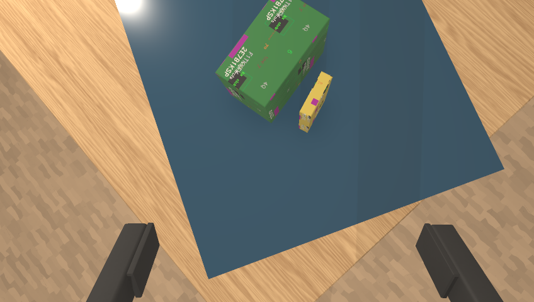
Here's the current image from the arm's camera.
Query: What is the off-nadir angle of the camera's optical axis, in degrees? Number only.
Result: 8
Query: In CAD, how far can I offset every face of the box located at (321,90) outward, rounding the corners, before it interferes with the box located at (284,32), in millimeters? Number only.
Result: 27
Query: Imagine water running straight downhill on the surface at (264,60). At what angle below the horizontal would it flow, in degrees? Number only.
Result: 0
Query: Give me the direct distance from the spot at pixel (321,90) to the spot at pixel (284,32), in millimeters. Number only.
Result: 77
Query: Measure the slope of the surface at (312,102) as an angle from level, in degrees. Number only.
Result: 0
